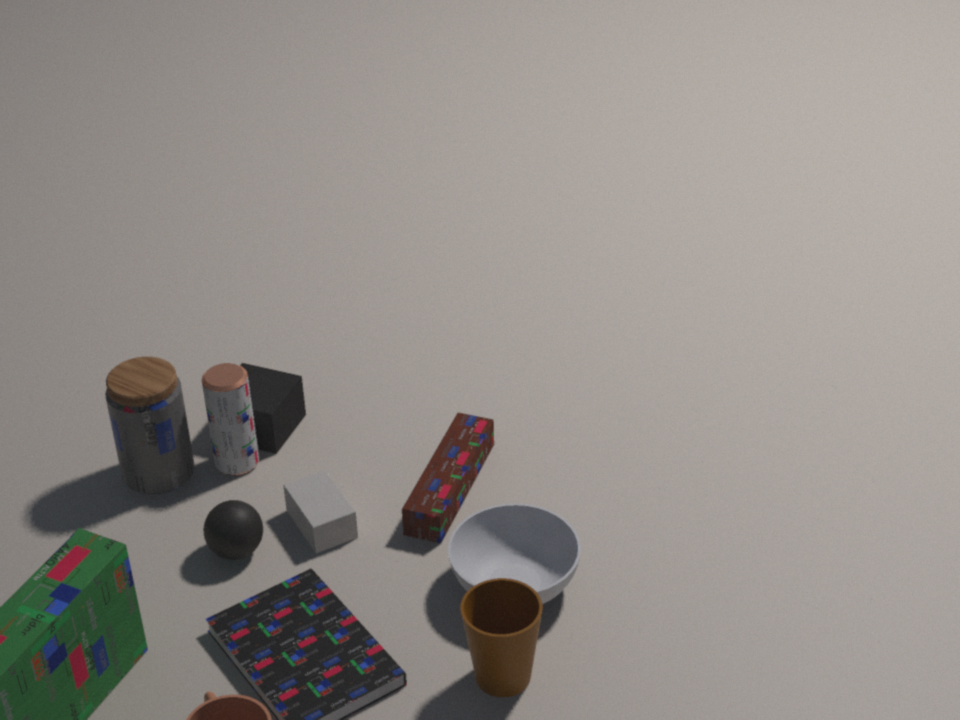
Q: For a two-finger grasp, how wide is the can in m? Return JSON.
A: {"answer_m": 0.05}
Q: which is bigger between the jar and the can
Return JSON.
A: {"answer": "jar"}
Q: Estimate how far from the lens the bowl is. Measure in m. Return JSON.
A: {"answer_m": 1.83}
Q: Quick check: the jar wider than 0.04 m? Return JSON.
A: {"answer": true}
